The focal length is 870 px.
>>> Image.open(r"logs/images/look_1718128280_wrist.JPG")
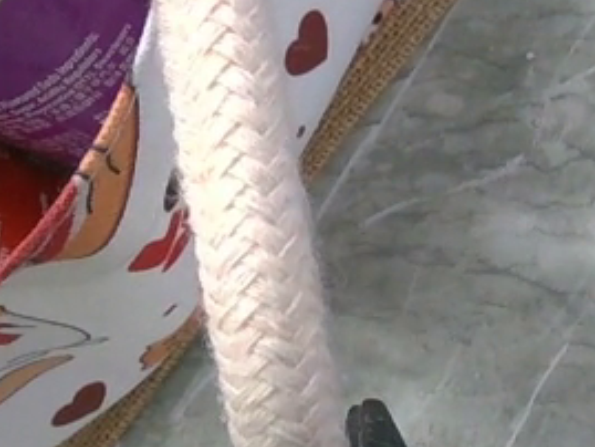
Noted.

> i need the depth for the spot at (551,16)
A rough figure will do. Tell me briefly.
Close to 9 in.
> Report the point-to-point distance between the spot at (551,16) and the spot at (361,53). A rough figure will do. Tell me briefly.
About 2 in.
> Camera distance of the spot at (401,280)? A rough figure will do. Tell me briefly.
About 9 in.
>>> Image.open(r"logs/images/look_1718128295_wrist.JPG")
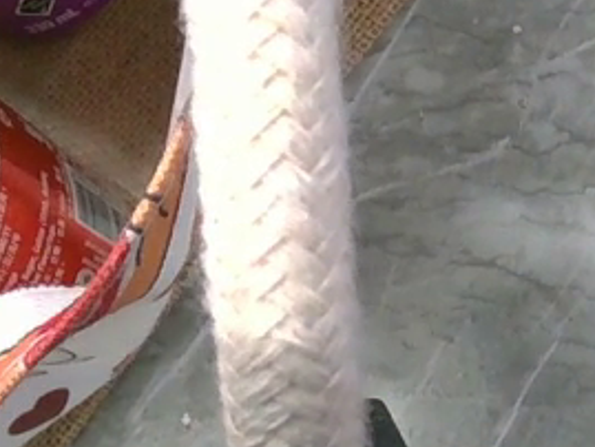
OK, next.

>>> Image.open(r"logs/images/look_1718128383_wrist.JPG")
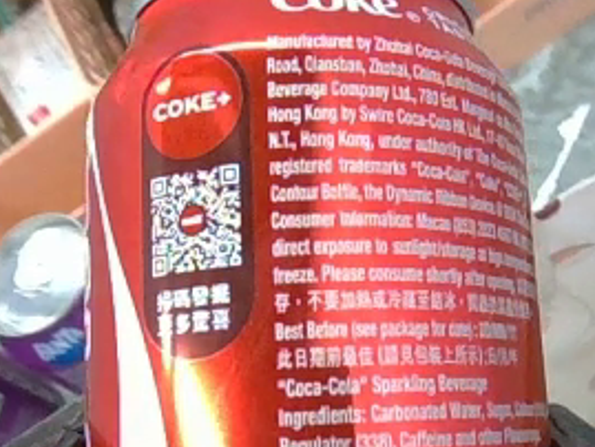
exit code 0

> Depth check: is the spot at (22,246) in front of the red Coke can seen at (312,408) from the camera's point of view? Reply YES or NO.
NO
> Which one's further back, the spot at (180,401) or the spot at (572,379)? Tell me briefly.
My answer is the spot at (572,379).
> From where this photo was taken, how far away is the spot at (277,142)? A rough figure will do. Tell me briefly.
I'd estimate 4 in.
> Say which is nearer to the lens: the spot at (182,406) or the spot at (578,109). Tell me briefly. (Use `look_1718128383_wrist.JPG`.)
Going with the spot at (182,406).
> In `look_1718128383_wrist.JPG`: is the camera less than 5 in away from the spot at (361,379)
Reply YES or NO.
YES
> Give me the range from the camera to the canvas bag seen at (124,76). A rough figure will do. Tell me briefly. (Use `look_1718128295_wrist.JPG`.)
It's 10 in away.
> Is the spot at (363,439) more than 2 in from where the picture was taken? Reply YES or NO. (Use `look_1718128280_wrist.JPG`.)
YES
